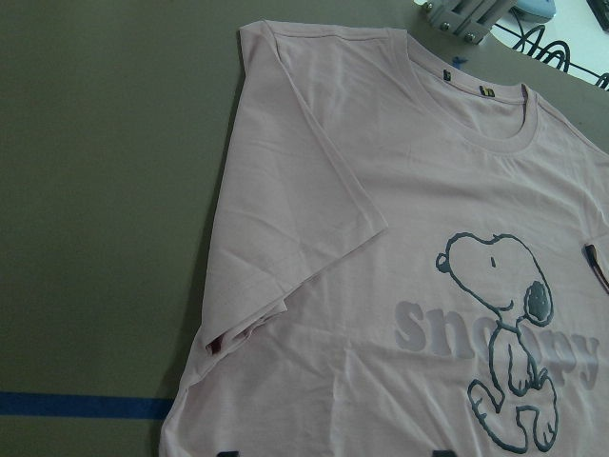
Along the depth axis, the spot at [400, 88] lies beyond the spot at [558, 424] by 7 centimetres.
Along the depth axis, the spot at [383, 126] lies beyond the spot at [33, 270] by 15 centimetres.
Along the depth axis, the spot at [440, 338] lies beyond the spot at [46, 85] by 5 centimetres.
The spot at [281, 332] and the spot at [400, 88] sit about 26 centimetres from each other.
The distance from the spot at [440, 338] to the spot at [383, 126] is 18 centimetres.
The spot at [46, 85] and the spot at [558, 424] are 43 centimetres apart.
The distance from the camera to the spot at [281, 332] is 27 centimetres.
